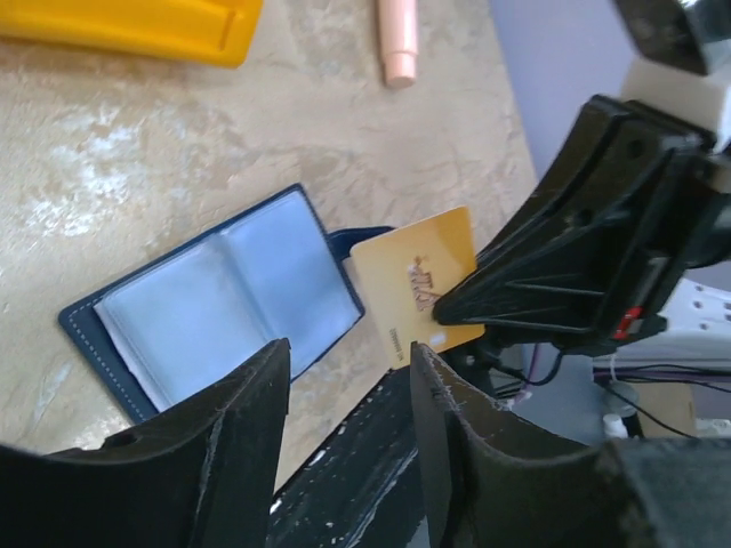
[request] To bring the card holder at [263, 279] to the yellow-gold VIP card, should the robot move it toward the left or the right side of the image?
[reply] right
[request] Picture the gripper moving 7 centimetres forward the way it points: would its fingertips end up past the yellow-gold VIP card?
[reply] yes
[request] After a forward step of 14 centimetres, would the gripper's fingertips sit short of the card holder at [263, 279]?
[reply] no
